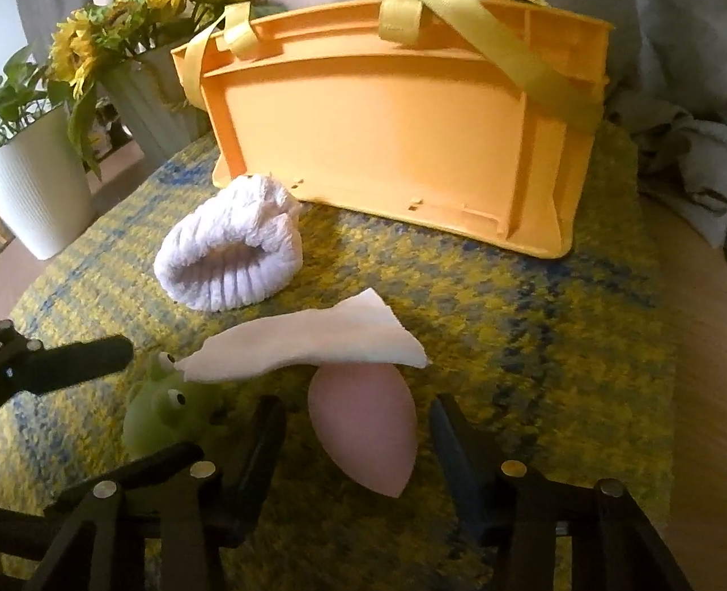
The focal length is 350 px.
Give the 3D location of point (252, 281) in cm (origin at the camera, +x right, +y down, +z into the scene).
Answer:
(-5.9, -0.8, 17.8)

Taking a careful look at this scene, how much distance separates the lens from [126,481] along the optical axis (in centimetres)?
7.2

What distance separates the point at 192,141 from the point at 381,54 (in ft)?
1.095

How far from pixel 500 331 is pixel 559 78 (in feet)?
0.393

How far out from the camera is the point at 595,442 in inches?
4.41

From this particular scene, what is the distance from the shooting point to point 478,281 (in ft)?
0.594

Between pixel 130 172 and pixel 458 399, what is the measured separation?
527 millimetres

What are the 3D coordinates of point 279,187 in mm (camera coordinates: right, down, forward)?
(-47, -61, 186)

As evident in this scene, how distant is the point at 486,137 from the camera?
0.521 ft

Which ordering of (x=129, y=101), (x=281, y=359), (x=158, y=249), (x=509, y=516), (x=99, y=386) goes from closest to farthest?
(x=509, y=516)
(x=281, y=359)
(x=99, y=386)
(x=158, y=249)
(x=129, y=101)

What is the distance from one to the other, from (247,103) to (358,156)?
0.301 feet

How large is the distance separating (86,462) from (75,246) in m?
0.262

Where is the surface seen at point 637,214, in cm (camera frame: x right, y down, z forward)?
(22.3, -6.8, 21.4)

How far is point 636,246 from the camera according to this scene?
189 millimetres

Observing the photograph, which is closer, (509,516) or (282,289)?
(509,516)

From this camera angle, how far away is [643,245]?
0.189 m

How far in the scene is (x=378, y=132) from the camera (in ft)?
0.615

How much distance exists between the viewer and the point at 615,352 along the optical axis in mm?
139

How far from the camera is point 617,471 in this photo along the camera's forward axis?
3.97 inches

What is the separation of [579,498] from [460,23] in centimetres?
16.3

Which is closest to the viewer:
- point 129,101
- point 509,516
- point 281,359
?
point 509,516

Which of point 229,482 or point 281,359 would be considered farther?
point 281,359

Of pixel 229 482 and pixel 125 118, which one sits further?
pixel 125 118
